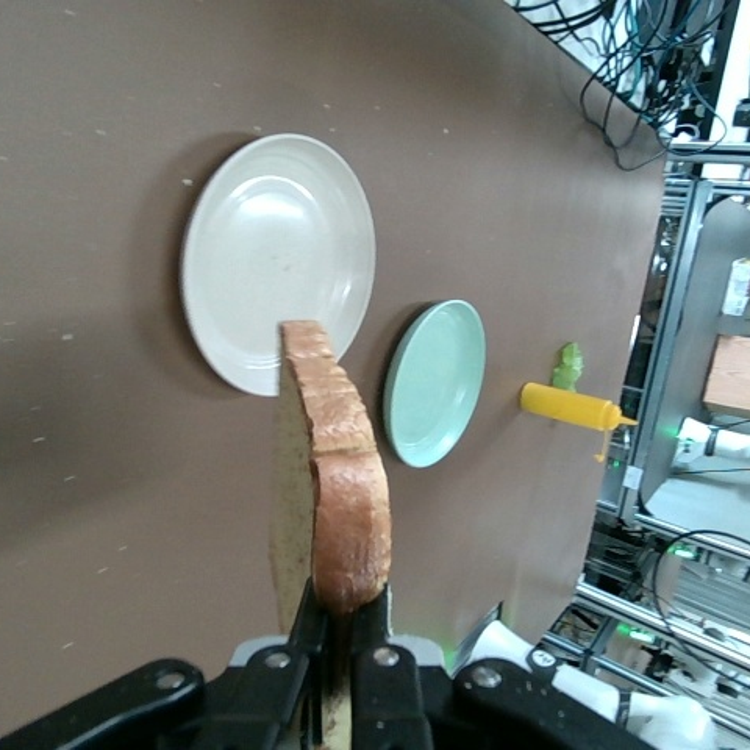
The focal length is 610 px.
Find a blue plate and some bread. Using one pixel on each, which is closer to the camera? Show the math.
Blue plate: pixel (438, 363), depth ≈ 73.9 cm
Bread: pixel (332, 522), depth ≈ 13.5 cm
Compare the depths: 13.5 < 73.9
Closer to the camera: bread
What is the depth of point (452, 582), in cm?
95.7
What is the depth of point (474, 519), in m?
0.968
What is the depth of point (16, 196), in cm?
32.6
